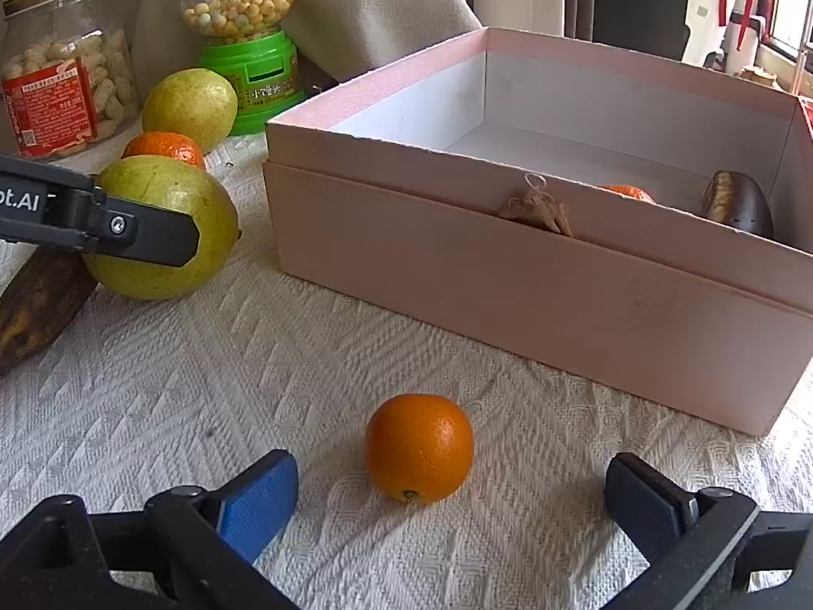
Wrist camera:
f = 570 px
Q: Looking from the camera, should the label 'the green apple located at (190, 102) is on the left of the orange located at (420, 437)' be rejected?
A: no
Q: Going straight to the orange located at (420, 437) from the brown banana located at (50, 288), does the wrist move toward the image's right or left side?
A: right
Q: If a radar at the camera scanned the scene, which of the brown banana located at (50, 288) or the green apple located at (190, 102) would give the shorter echo delay?
A: the brown banana
Q: Consider two claims. First: the green apple located at (190, 102) is farther from the lens than the brown banana located at (50, 288). Second: the brown banana located at (50, 288) is farther from the lens than the green apple located at (190, 102). Which one is wrong, the second claim or the first claim?
A: the second claim
Q: If I flick the brown banana located at (50, 288) sideways toward whichever left-or-right border of the image is farthest, does it go right or left?
A: right
